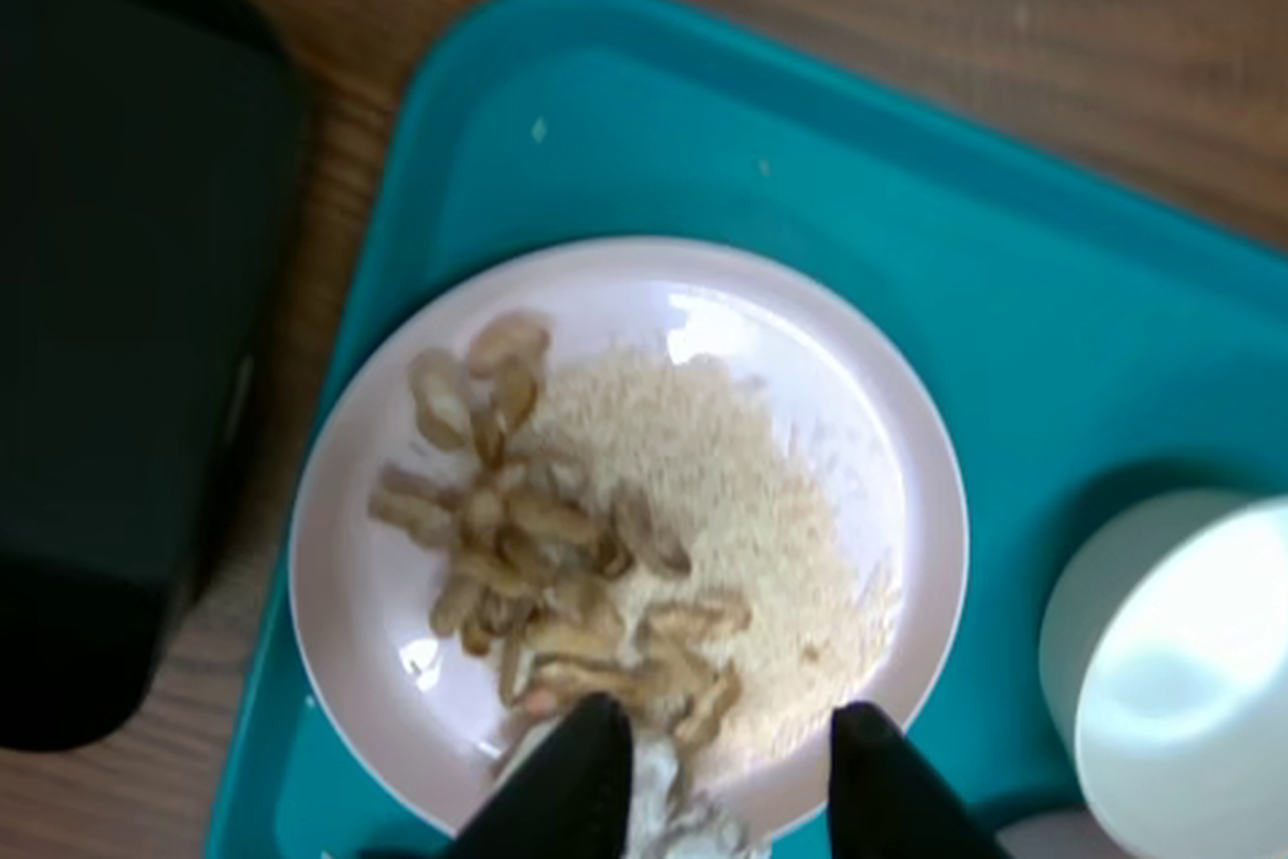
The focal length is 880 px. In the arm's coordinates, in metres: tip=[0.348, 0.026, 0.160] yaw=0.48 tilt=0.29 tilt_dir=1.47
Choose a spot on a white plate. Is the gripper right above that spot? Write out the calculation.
White plate: at (671, 298)
Going straight down, the gripper lands at: (638, 432)
Offset right in the image ≈ 0.010 m
Offset up in the image ≈ 0.037 m
Image right, in the arm's axes = (cos(yaw), sin(yaw)) = (cos(0.48), sin(0.48)) = (0.887, 0.462)
Image up, in the arm's axes = (-sin(yaw), cos(yaw)) = (-0.462, 0.887)
Move = offset right · image right + offset up · image up = 0.010 · (0.887, 0.462) + 0.037 · (-0.462, 0.887) = (-0.008, 0.037) m
Target = tip + move = (0.348, 0.026) + (-0.008, 0.037) = (0.340, 0.063) m
Length of the move = √((-0.008)² + 0.037²) = 0.038 m
Lined up (within 0.02 m)? 0.038 ≥ 0.02, so no
